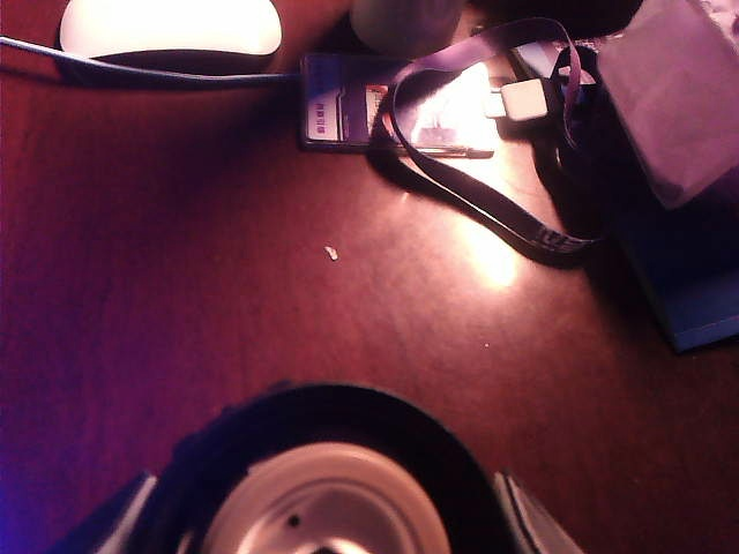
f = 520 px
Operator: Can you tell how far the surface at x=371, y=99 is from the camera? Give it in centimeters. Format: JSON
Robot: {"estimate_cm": 28.6}
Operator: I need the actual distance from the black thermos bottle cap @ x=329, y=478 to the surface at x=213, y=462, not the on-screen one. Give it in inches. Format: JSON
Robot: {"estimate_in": 0.8}
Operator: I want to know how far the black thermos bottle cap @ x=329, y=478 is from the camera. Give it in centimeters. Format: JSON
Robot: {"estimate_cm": 9.0}
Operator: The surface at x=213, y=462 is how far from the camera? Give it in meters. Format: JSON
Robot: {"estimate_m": 0.092}
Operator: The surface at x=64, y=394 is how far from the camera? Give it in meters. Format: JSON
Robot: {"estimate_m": 0.202}
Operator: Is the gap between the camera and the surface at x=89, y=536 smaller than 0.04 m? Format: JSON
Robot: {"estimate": false}
